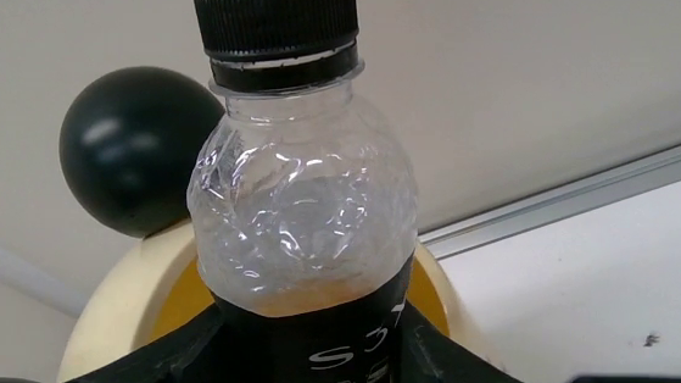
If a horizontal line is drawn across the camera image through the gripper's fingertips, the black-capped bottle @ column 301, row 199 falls above it.
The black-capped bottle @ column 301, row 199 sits 6.0 centimetres from the gripper's fingertips.
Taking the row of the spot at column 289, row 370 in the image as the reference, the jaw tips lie above it.
